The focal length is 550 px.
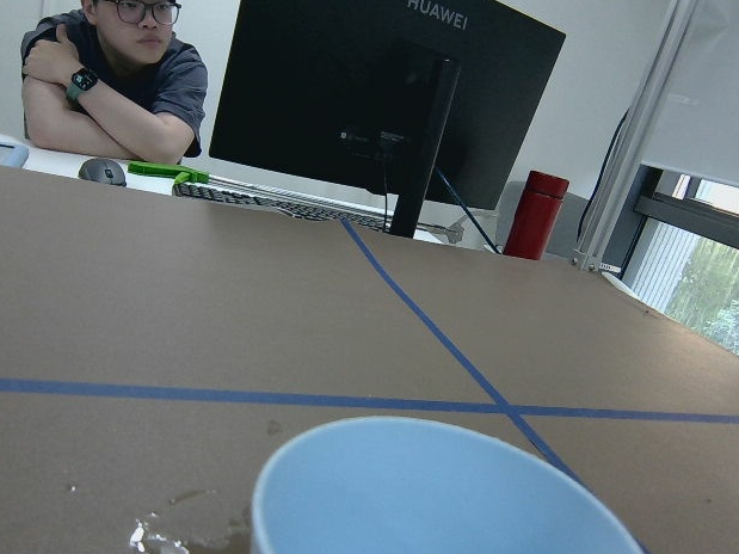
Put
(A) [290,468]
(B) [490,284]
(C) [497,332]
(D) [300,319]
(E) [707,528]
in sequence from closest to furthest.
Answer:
(A) [290,468]
(E) [707,528]
(D) [300,319]
(C) [497,332]
(B) [490,284]

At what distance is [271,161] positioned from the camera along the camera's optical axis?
0.761m

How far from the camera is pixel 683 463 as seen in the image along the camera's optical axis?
0.343 metres

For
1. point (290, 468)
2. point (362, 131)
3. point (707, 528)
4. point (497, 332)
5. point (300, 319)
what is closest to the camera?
point (290, 468)

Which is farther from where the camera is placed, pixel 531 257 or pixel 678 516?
pixel 531 257

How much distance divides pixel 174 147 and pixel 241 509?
106.2 cm

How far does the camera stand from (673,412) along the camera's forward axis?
1.353 ft

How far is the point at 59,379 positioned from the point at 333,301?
0.223 m

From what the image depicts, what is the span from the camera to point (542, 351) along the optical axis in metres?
0.462

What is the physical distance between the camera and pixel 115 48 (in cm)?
108.5

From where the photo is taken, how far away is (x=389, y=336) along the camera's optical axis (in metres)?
0.410

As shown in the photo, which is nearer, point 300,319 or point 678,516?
point 678,516

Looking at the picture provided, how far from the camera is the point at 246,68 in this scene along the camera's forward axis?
27.32 inches

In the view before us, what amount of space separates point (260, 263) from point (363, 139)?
379 millimetres

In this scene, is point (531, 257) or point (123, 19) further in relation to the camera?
point (123, 19)

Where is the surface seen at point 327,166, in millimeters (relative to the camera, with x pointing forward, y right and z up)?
(800, -61, 160)

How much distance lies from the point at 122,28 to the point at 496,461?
115.8 centimetres

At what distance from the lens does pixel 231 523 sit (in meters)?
0.205

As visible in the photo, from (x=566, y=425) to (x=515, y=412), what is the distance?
0.034 m

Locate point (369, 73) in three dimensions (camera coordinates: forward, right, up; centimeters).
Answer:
(76.2, 0.0, 28.2)

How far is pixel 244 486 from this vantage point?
0.740 feet

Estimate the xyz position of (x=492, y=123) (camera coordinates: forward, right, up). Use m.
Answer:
(0.899, 0.200, 0.250)

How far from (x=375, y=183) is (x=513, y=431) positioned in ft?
1.896
